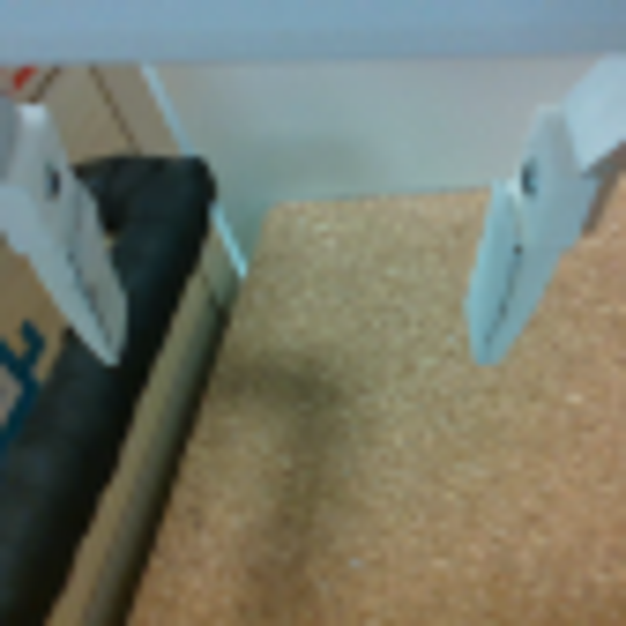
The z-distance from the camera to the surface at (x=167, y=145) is 44.1 centimeters.
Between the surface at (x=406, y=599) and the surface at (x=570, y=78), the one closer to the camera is the surface at (x=406, y=599).
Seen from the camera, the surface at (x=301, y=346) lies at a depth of 44.6 centimeters.
